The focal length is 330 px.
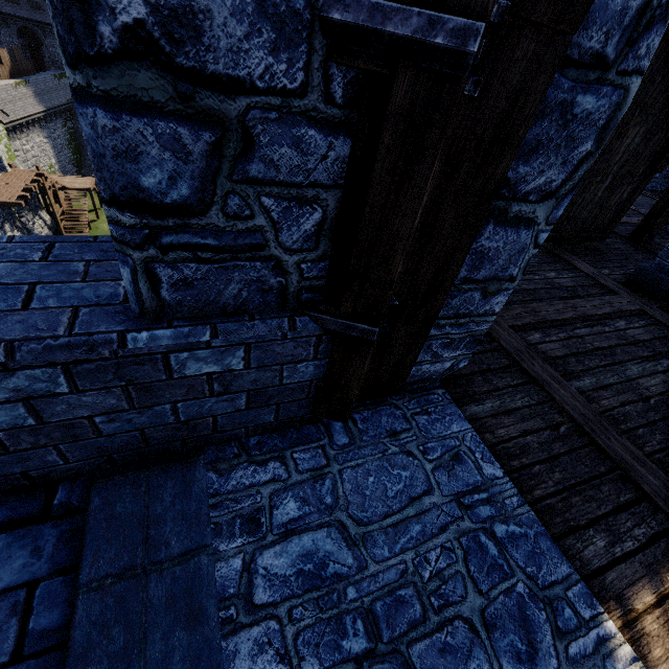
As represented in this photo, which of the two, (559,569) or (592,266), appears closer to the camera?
(559,569)

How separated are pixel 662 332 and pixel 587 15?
15.8 feet

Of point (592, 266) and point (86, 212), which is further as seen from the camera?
point (86, 212)

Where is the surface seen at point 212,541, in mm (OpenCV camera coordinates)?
(-649, 1106, 1782)

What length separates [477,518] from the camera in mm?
2125

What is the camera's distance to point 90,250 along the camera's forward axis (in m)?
1.86

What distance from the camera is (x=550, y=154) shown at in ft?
5.46

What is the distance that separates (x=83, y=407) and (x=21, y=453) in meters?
0.43

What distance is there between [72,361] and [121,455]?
792 mm

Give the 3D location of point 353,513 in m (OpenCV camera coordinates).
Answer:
(0.12, 1.08, 2.02)

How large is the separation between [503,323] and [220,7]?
3.82 meters

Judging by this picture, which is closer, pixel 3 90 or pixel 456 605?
pixel 456 605

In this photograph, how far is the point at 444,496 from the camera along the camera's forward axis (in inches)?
86.7

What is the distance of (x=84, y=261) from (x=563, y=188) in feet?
8.64

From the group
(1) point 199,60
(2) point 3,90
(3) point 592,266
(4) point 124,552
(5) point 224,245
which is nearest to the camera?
(1) point 199,60

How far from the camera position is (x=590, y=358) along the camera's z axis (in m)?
3.75

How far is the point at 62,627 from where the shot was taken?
57.9 inches

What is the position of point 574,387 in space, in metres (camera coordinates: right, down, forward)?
(2.38, 0.52, 3.32)

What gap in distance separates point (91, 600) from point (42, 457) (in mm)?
730

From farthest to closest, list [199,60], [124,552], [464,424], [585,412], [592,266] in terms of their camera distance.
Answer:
[592,266] → [585,412] → [464,424] → [124,552] → [199,60]

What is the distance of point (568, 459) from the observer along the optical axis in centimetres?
265

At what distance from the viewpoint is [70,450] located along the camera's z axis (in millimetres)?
1757

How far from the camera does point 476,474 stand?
7.75 feet
